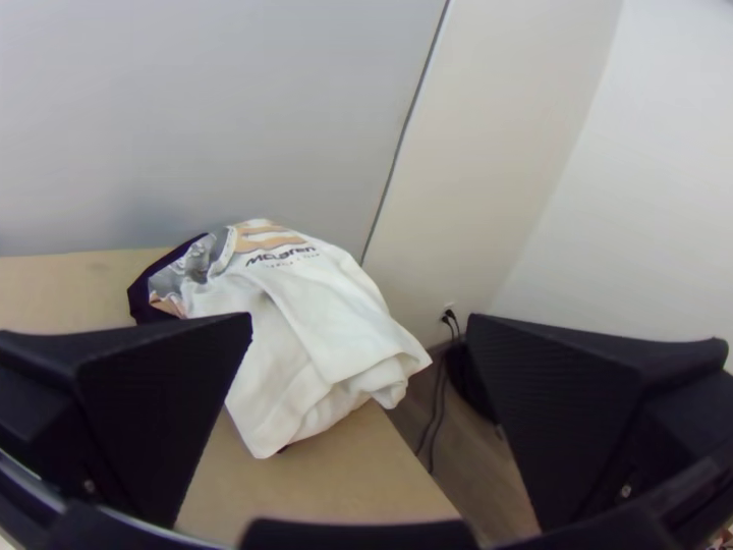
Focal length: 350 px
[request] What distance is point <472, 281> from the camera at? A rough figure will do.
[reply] 1376mm
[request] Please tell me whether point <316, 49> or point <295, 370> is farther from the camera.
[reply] Point <316, 49>
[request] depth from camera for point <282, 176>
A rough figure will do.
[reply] 610mm
